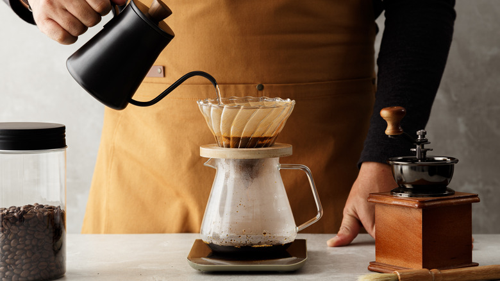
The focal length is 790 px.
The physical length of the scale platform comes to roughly 14 cm.
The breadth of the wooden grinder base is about 11 cm.
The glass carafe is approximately 13 cm in width.
